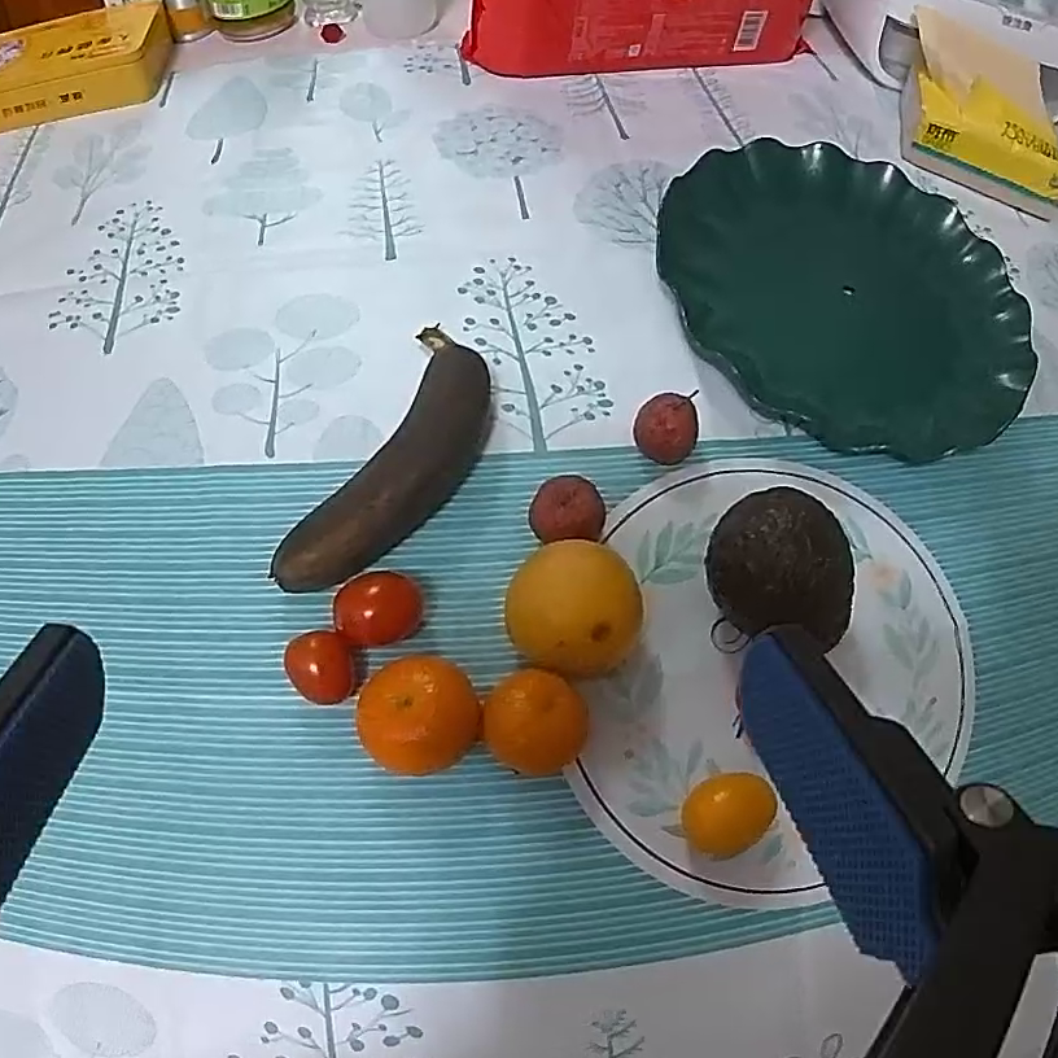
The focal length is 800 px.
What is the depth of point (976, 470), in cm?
34.2
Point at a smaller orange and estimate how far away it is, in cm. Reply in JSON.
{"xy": [537, 724], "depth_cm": 26.3}
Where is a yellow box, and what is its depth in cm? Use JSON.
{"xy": [62, 69], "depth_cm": 53.1}
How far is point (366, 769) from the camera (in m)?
0.286
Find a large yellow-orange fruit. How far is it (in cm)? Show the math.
Position in the image: (573, 600)
Edge pixels: (510, 585), (639, 628)
Span in the image = √((639 - 510)² + (628 - 585)²) = 136 px
Actual span ≈ 5.1 cm
Depth = focal length × actual span / span in the image = 800 × 5.1 / 136 = 30.0 cm
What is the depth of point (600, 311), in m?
0.412
